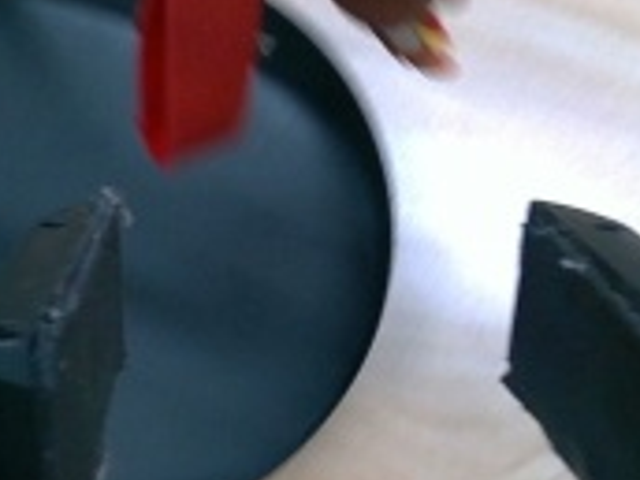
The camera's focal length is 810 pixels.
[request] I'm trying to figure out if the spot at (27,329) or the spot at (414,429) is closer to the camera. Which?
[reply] The spot at (27,329).
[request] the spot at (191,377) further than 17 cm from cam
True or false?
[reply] True.
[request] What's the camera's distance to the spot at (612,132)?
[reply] About 24.2 cm.
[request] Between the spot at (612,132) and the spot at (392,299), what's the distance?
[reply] About 8.2 cm.
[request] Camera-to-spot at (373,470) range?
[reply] About 21.7 cm.
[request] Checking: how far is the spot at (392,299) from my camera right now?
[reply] About 22.8 cm.
